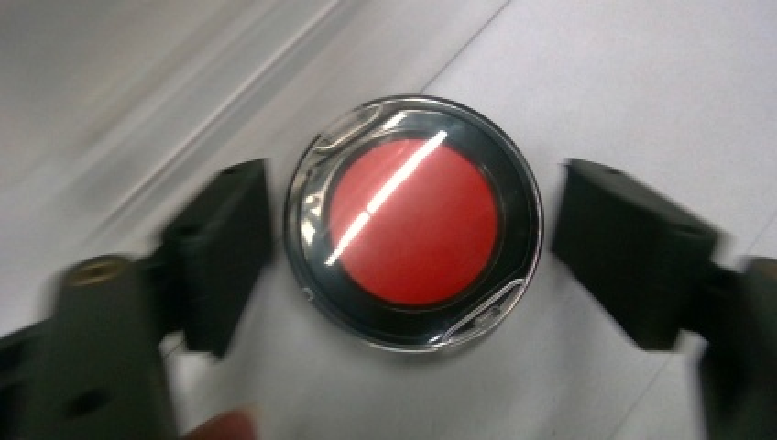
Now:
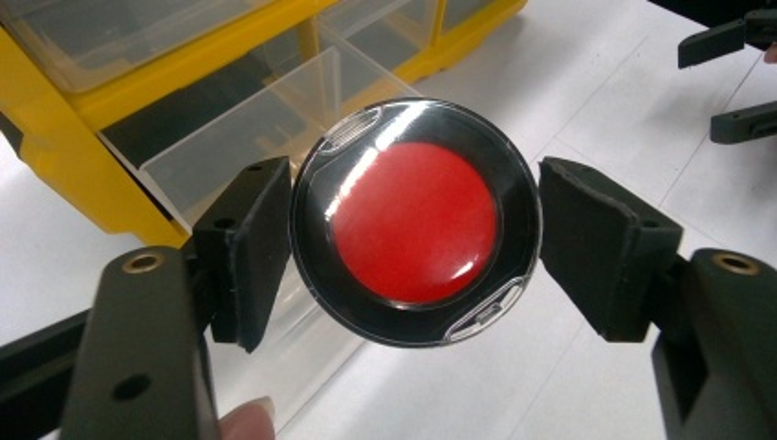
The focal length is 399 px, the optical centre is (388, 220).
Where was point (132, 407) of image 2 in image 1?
on the gripper
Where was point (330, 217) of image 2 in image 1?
moved
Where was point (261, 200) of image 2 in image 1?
on the gripper
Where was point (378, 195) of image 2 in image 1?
moved
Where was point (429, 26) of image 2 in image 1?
out of view
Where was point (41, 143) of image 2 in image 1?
out of view
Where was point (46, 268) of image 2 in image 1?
out of view
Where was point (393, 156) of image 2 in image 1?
moved
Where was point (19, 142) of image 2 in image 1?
out of view
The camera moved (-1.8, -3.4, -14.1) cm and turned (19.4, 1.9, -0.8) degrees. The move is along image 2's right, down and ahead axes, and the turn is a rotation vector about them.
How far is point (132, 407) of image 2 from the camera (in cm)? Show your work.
Same point in image 1: it moves with the camera, so can't triangulate
Depth ≈ 4.6 cm
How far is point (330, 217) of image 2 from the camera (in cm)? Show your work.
Same point in image 1: it moved, so can't triangulate
Depth ≈ 8.9 cm
